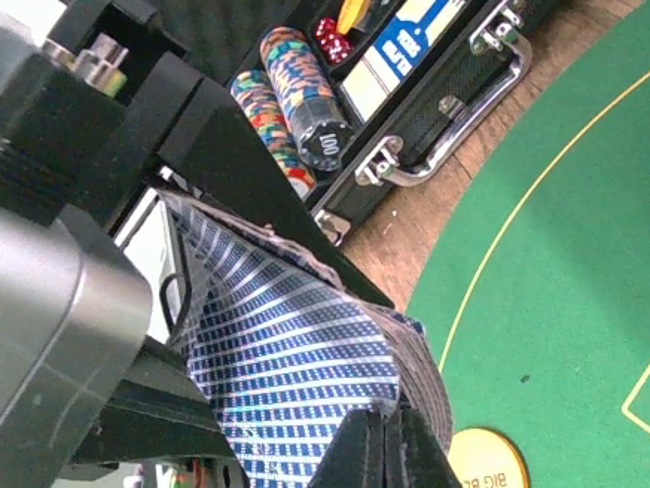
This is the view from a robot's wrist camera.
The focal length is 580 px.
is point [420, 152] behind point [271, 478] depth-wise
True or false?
true

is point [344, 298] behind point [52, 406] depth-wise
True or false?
true

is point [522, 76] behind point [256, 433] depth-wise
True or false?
true

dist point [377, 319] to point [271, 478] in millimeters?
38

